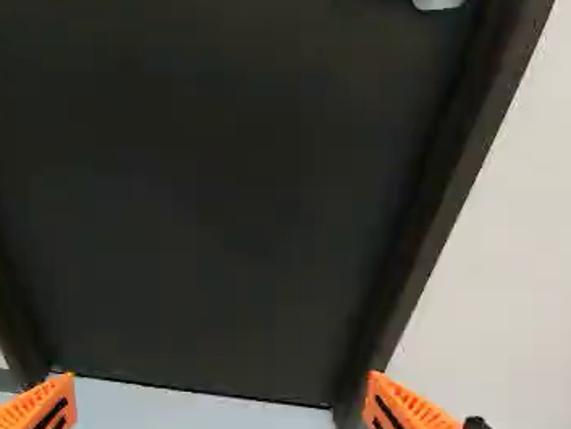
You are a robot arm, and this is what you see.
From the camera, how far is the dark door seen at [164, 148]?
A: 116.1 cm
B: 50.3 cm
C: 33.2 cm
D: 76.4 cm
D
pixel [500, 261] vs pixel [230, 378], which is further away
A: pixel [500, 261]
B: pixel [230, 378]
B
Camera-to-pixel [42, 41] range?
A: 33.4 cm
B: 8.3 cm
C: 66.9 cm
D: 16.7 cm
C
